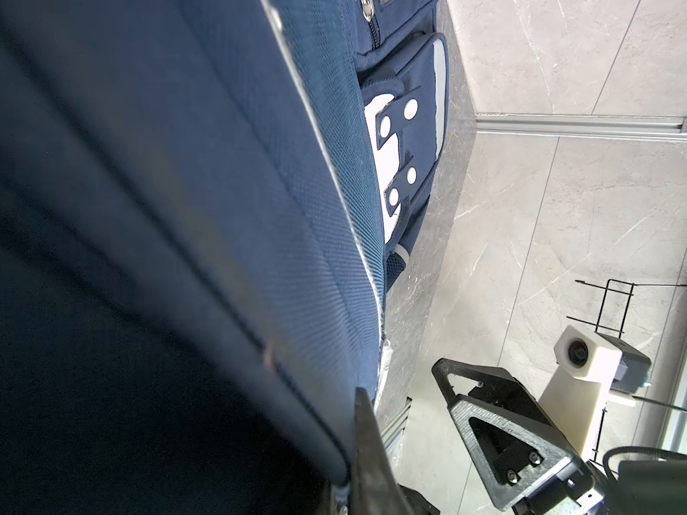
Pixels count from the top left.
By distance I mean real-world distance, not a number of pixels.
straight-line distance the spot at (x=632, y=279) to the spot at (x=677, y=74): 35.5 centimeters
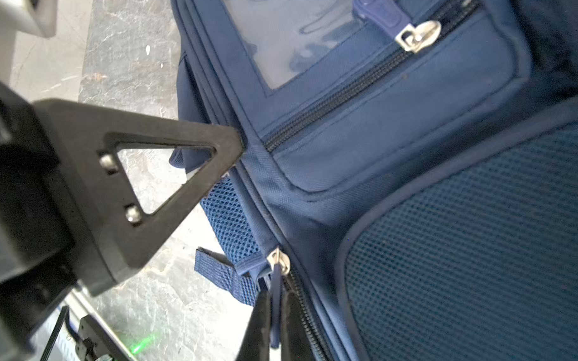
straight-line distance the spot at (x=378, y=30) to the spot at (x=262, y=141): 7.5 centimeters
